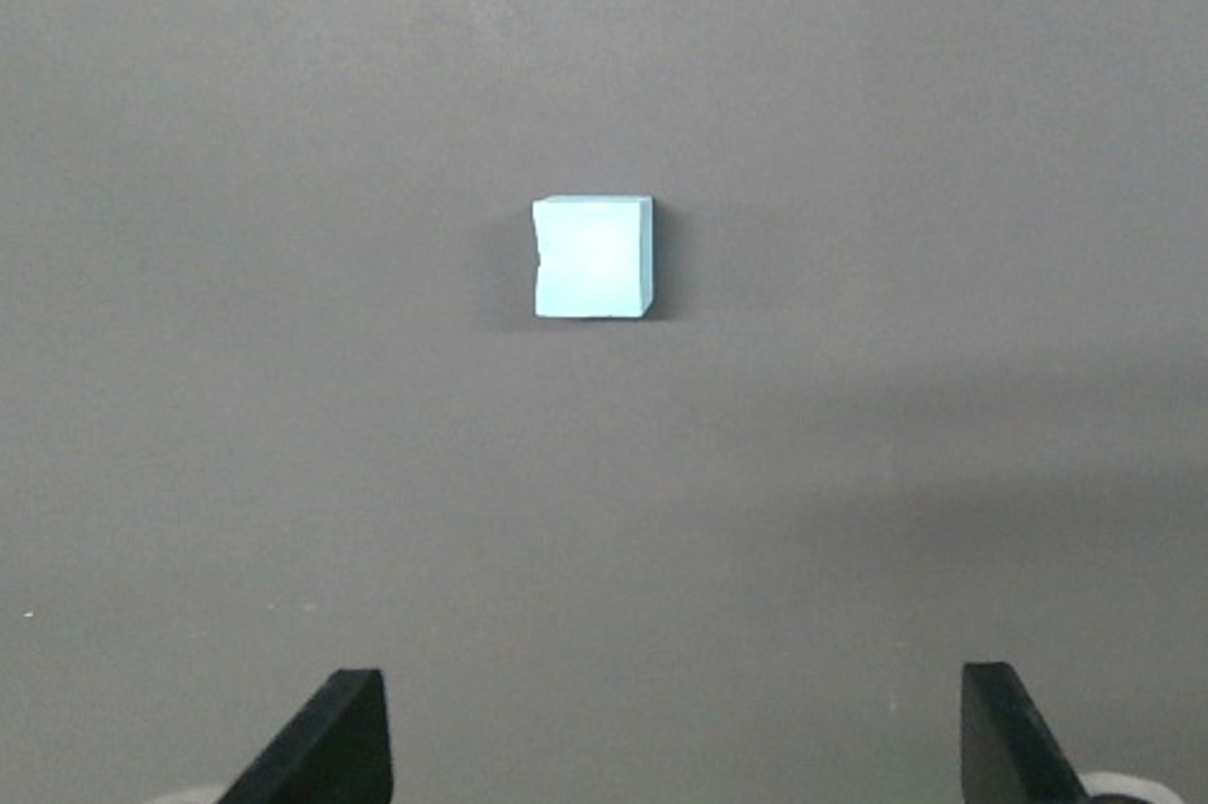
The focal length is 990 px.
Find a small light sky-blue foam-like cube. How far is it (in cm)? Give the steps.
Pixel: (595, 239)
Edges: (592, 196), (592, 315)
Apparent size = 315 - 196 = 119 px
True size: about 6.5 cm
Distance = focal length * true size / apparent size = 990 * 6.5 / 119 = 54.1 cm
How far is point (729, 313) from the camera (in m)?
0.596
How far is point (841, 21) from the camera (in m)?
0.559
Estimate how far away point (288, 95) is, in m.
0.573
